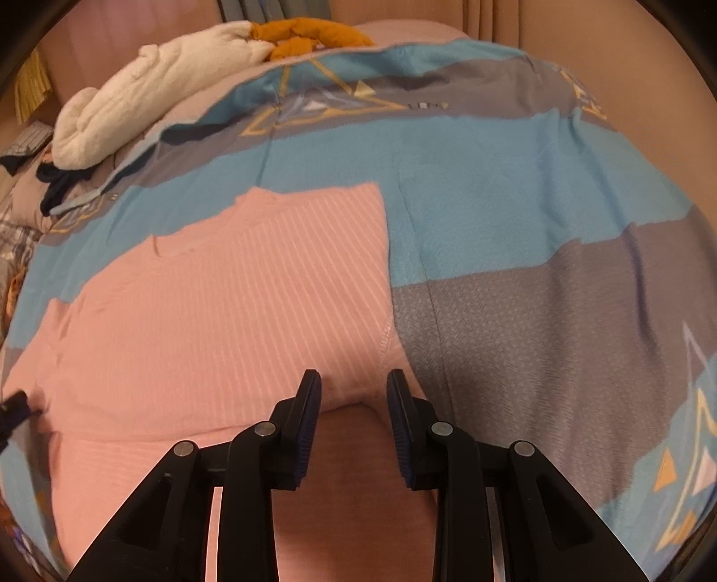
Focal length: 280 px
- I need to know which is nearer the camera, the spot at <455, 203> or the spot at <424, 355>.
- The spot at <424, 355>.
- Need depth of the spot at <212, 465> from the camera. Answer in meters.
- 0.062 metres.
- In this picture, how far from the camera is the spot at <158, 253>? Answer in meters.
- 0.212 metres.
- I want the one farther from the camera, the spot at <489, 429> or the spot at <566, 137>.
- The spot at <566, 137>.
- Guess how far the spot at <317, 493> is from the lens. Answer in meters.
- 0.107 metres.
